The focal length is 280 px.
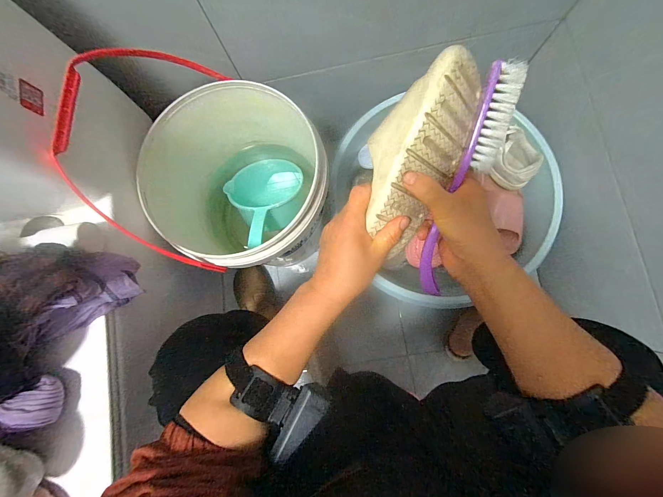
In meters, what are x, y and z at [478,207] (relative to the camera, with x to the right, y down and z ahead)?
(0.130, -0.036, 0.251)

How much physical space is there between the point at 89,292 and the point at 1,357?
3.56 inches

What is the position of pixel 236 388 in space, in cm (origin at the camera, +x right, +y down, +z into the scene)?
(-8.4, 12.3, 24.9)

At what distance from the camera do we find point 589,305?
22.38 inches

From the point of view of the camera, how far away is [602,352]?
22.7cm

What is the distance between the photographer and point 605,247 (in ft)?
1.701

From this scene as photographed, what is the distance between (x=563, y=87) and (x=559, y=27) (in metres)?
0.105

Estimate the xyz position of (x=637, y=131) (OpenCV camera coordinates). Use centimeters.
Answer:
(47.0, -18.0, 43.5)

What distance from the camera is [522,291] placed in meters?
0.238

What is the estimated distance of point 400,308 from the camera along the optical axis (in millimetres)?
718

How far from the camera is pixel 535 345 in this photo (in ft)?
0.768

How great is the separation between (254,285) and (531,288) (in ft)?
1.919

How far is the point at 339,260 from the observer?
273 mm

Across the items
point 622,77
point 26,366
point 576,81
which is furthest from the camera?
point 576,81

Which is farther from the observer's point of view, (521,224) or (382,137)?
(521,224)

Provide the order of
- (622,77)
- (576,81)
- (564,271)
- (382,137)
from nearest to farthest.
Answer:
(382,137) < (622,77) < (576,81) < (564,271)

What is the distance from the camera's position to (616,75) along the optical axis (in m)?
0.453

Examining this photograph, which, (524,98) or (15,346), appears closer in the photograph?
(15,346)

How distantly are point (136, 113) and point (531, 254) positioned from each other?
802 mm

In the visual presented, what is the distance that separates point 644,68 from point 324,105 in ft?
1.668

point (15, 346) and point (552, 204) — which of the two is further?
point (552, 204)

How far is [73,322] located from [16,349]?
51mm

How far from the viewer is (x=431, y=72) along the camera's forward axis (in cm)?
23.9
